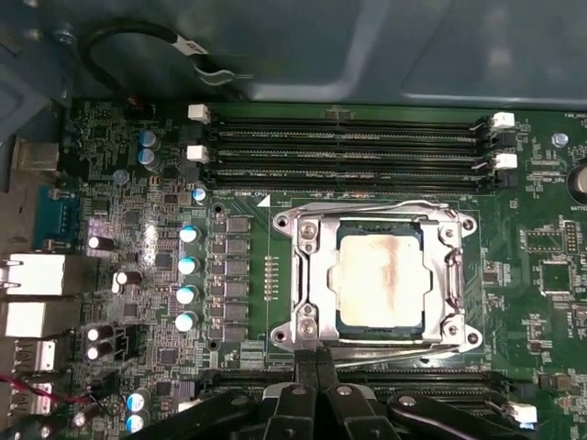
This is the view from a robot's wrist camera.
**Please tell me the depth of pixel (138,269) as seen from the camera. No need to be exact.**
The camera is 18 cm from pixel (138,269).

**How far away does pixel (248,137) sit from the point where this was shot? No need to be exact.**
Close to 18 cm.

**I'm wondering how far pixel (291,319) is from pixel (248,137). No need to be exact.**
~9 cm

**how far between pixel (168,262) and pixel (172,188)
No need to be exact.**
approx 4 cm

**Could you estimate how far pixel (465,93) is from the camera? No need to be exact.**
Depth: 18 cm.

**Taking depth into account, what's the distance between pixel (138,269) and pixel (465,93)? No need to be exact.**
The distance is about 18 cm.

